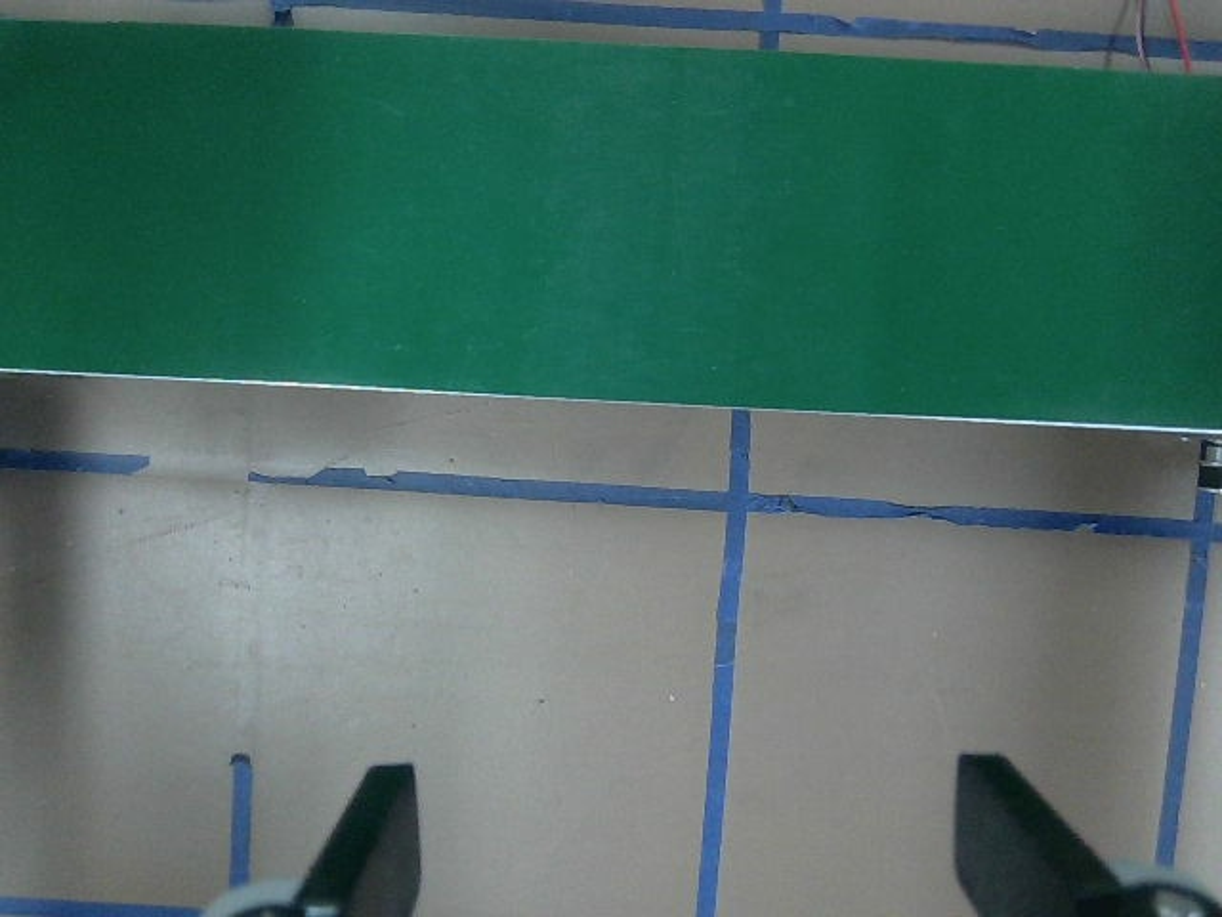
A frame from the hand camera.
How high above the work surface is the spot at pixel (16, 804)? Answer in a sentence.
Its height is 0 mm.
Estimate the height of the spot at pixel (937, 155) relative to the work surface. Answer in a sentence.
Its height is 67 mm.
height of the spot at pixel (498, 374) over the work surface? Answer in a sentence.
It's 70 mm up.
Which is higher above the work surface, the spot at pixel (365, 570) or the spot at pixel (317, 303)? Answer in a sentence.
It's the spot at pixel (317, 303).
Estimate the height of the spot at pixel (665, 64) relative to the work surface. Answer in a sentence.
It's 64 mm up.
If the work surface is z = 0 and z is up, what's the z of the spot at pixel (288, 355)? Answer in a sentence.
Its height is 70 mm.
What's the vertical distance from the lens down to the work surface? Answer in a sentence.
It's 450 mm up.
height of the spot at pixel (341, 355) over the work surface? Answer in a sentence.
It's 70 mm up.
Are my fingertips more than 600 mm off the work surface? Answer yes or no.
No.
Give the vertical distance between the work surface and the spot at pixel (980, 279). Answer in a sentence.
Its height is 69 mm.
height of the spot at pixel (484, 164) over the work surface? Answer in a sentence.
It's 64 mm up.
